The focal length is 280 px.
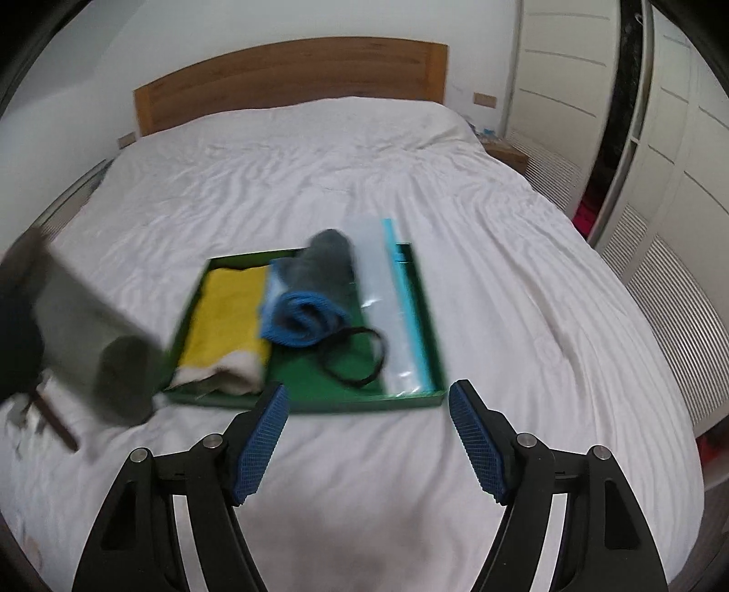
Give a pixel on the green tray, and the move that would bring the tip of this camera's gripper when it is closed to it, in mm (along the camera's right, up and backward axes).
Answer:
(314, 400), offset (-43, -35, -78)

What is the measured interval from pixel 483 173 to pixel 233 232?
0.539 m

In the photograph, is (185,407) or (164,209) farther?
(164,209)

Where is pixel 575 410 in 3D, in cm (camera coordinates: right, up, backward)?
(19.1, -9.5, -19.6)

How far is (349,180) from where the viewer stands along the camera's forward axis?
1.681 ft

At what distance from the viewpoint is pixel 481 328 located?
0.266 m

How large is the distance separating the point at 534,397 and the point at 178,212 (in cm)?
63.2

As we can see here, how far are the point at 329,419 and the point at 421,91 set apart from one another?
152.6 centimetres

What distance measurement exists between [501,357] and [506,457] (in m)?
0.199

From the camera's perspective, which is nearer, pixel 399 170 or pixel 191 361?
pixel 191 361

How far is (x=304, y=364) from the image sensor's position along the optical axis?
0.245m

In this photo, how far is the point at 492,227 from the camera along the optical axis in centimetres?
39.9

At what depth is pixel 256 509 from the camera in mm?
152

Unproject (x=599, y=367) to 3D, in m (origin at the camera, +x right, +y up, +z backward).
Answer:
(0.245, -0.064, -0.220)

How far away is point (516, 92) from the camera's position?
1115 millimetres

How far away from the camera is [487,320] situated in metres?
0.274

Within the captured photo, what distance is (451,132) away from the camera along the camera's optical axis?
764 millimetres
